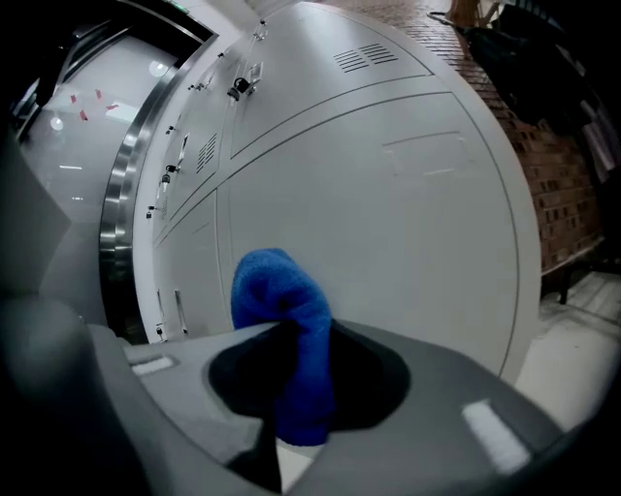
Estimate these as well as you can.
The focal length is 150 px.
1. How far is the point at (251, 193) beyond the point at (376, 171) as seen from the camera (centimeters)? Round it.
Approximately 5 centimetres.
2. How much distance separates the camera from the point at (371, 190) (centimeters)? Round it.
Approximately 10 centimetres.
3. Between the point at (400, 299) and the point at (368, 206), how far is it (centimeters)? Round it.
Approximately 7 centimetres.
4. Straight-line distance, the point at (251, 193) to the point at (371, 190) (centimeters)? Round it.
Approximately 12 centimetres.
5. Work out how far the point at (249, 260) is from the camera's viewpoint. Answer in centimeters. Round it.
Approximately 10 centimetres.
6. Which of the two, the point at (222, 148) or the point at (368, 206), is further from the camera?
The point at (222, 148).
